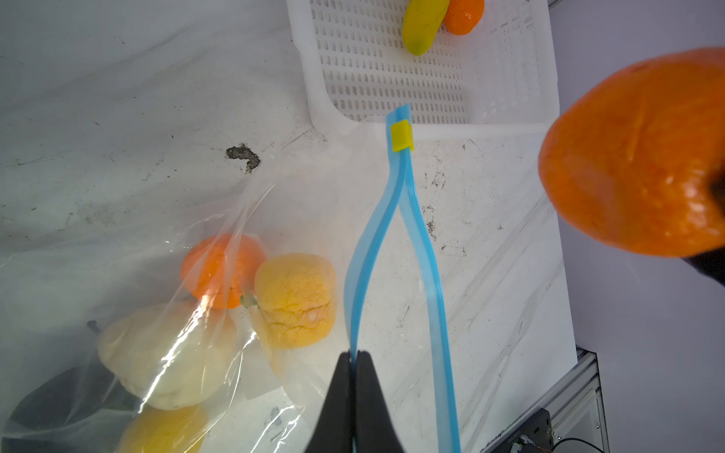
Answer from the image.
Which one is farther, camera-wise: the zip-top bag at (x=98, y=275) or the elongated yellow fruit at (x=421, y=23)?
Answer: The elongated yellow fruit is farther.
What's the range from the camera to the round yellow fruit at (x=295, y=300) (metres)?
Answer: Maybe 0.161 m.
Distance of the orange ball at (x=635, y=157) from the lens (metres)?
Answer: Maybe 0.072 m.
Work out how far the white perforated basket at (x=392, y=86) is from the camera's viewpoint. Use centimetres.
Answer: Approximately 33.7 cm.
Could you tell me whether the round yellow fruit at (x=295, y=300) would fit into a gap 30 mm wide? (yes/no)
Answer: No
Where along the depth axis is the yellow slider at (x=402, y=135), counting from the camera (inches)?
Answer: Depth: 5.0 in.
